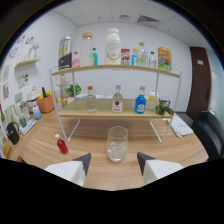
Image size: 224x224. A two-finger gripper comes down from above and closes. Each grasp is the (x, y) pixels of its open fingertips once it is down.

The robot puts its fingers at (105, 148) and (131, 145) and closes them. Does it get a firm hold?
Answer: No

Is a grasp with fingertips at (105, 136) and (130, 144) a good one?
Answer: Yes

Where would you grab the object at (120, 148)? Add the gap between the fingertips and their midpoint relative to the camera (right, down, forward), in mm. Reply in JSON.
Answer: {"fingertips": [[104, 138], [130, 139]], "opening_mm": 83, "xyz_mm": [17, 86, 270]}

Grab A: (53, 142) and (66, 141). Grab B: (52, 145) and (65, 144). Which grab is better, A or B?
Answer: A

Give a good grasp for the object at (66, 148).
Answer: [[54, 144], [65, 139]]

